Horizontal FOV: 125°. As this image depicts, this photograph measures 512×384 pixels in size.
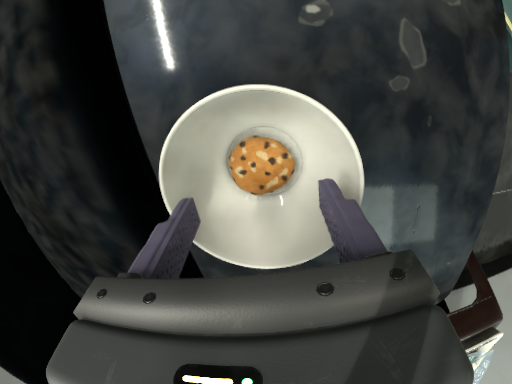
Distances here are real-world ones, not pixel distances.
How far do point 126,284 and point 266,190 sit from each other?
0.17 meters

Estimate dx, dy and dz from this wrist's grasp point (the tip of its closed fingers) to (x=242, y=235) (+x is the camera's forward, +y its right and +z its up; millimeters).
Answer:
(67, -13, -35)

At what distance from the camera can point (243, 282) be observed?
6.3 centimetres

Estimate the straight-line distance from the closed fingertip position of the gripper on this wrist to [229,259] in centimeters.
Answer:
7.5

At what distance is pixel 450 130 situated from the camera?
0.18m

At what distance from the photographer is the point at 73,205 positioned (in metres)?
0.34

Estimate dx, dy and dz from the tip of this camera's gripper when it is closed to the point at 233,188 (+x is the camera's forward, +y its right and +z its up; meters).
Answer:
(0.073, -0.022, 0.010)

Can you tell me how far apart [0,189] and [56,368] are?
27.37 inches

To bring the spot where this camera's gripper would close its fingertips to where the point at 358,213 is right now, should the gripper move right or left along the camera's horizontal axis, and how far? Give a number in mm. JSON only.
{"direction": "right", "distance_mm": 48}

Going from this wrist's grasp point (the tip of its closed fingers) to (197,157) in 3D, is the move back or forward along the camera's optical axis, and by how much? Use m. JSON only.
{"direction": "forward", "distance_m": 0.042}

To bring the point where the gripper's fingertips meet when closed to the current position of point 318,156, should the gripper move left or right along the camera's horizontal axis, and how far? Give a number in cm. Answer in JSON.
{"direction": "right", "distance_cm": 5.2}

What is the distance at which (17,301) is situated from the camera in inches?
14.24

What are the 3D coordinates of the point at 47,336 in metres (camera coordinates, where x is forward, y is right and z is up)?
(0.419, -0.640, -0.443)

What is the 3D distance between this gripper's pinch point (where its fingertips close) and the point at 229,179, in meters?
0.08

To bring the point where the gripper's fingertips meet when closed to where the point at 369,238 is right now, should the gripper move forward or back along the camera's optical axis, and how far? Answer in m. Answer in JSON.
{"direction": "back", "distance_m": 0.067}

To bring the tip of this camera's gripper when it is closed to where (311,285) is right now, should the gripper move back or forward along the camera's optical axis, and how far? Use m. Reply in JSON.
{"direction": "back", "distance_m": 0.095}

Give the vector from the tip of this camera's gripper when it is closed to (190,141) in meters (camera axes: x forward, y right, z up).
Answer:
(0.024, -0.051, 0.046)

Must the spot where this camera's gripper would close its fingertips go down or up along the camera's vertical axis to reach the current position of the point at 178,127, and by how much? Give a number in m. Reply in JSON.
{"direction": "up", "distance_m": 0.049}

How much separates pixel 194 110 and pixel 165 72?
3.53 inches

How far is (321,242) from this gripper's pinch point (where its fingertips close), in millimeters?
74
